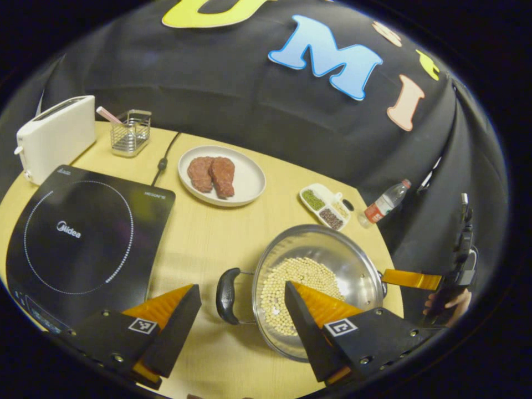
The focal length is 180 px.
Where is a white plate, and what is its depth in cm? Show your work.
Position in the image: (248, 179)
Endpoints: (178, 162), (263, 190)
Size in the image = √((263 - 178)² + (190 - 162)²) = 89 px
True size ≈ 21.7 cm
Depth = focal length · true size / size in the image = 180 · 21.7 / 89 = 43.9 cm
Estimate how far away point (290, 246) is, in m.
0.299
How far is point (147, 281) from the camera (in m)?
0.172
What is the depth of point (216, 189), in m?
0.393
